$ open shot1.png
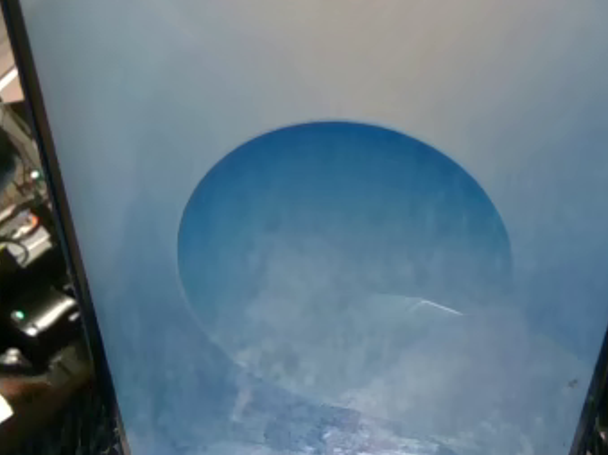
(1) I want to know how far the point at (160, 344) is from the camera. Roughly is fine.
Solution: Estimated at 3 inches.
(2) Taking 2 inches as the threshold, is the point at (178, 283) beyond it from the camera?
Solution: yes
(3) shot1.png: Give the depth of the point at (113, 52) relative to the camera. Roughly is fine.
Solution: Roughly 3 inches.
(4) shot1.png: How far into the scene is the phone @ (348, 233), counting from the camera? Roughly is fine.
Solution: Looks like 3 inches.
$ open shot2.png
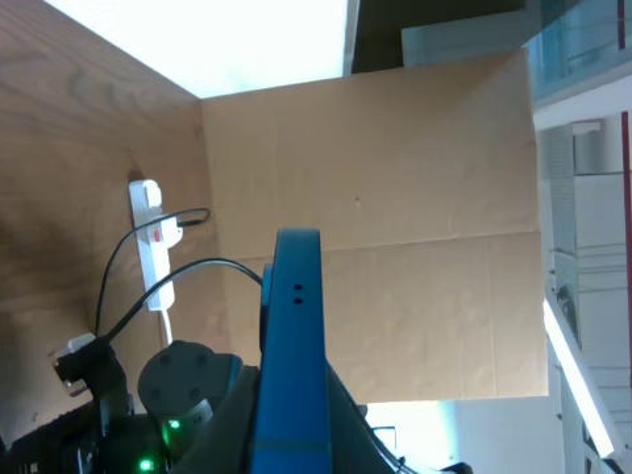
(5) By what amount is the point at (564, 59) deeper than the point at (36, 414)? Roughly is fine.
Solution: I'd say 99 inches.
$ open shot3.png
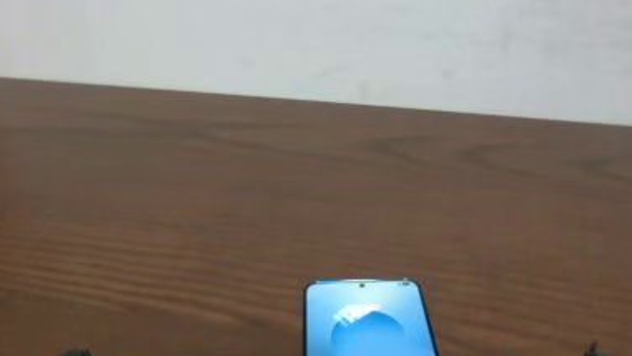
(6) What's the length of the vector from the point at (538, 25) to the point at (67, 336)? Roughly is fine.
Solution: Roughly 20 inches.
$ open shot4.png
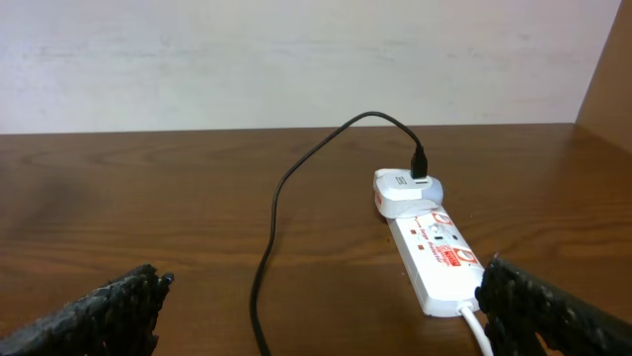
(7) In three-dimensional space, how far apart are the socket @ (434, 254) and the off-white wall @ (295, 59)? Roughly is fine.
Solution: approx 16 inches
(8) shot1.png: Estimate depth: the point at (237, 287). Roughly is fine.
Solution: Its depth is about 3 inches.
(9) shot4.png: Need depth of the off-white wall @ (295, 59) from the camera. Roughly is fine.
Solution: Roughly 22 inches from the viewpoint.
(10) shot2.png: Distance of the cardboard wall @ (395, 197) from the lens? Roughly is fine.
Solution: I'd say 40 inches.
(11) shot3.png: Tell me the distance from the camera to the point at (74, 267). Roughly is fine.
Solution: I'd estimate 15 inches.
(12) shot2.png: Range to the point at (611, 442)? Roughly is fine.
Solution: Approximately 111 inches.
